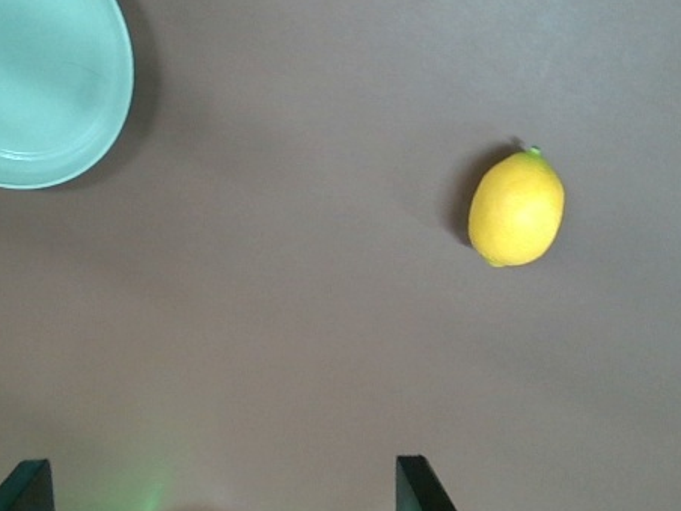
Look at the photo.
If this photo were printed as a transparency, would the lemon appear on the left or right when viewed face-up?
right
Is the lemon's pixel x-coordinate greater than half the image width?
yes
